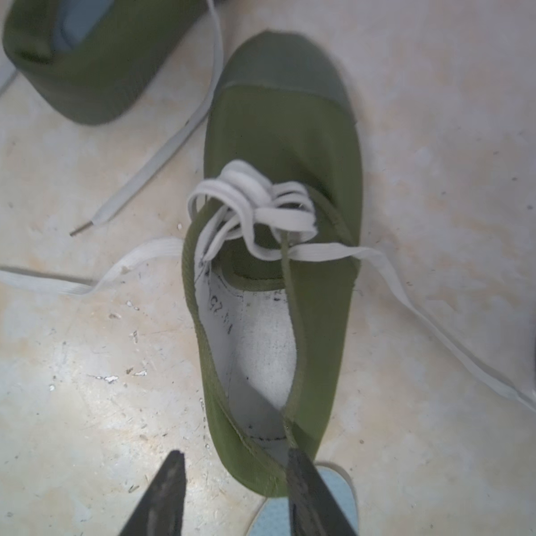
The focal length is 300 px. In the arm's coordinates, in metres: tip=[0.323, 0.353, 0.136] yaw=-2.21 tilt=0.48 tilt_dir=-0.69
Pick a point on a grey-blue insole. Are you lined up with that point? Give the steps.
Grey-blue insole: at (65, 32)
Spot straight below the gripper: (235, 361)
Offset right in the image ≈ -0.098 m
Offset up in the image ≈ 0.182 m
Image right, in the arm's axes = (cos(yaw), sin(yaw)) = (cos(-2.21), sin(-2.21)) = (-0.597, -0.803)
Image up, in the arm's axes = (-sin(yaw), cos(yaw)) = (0.803, -0.597)
Move = offset right · image right + offset up · image up = -0.098 · (-0.597, -0.803) + 0.182 · (0.803, -0.597) = (0.205, -0.030) m
Target = tip + move = (0.323, 0.353) + (0.205, -0.030) = (0.528, 0.323) m
Length of the move = √(0.205² + (-0.030)²) = 0.207 m
Lined up (within 0.02 m)? 0.207 ≥ 0.02, so no
